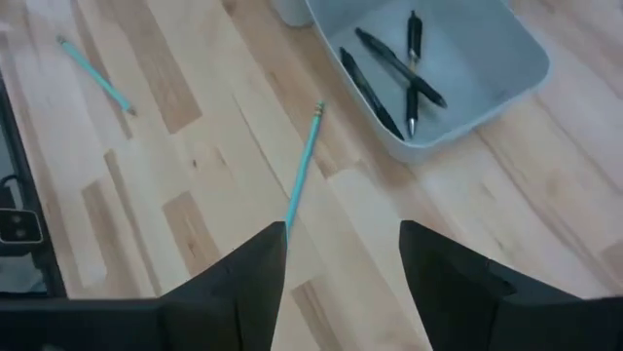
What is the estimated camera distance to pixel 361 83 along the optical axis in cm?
34.5

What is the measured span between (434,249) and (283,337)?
0.887ft

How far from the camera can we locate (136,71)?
0.407 meters

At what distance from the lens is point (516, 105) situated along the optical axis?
31.9cm

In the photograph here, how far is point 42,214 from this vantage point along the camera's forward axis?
1.257 ft

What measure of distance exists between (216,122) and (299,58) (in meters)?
0.123

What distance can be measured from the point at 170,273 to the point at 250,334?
314 mm

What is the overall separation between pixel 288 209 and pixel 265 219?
28mm

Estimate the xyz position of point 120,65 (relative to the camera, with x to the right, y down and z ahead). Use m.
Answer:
(-0.254, -0.147, 0.414)

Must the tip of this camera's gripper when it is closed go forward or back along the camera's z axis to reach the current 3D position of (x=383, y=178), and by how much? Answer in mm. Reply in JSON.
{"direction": "forward", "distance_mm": 216}

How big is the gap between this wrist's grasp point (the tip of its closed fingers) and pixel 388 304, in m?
0.223

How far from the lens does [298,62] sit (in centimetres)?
37.1

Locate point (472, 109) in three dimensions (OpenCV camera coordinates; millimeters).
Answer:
(163, -69, 319)

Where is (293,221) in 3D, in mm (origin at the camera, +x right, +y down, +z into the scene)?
(-19, 46, 330)

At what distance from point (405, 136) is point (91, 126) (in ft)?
1.262

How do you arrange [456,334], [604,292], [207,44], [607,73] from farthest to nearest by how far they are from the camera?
[207,44] > [607,73] > [604,292] > [456,334]

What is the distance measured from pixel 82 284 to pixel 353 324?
0.305m

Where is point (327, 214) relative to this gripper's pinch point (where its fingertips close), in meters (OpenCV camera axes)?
(0.005, 0.019, 0.217)

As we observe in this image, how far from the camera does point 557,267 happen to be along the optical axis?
11.09 inches

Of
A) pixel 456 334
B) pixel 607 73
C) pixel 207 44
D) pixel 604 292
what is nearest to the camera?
pixel 456 334

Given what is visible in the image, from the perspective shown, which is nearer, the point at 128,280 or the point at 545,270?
the point at 545,270

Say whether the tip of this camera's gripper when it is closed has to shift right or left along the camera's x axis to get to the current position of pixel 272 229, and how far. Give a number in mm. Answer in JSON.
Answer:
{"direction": "left", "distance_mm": 23}

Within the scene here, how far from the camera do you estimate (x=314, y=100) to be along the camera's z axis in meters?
0.357

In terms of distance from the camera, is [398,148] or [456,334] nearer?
[456,334]

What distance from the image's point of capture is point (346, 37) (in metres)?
0.363

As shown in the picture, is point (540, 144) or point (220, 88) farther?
point (220, 88)

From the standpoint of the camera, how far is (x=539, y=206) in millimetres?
295
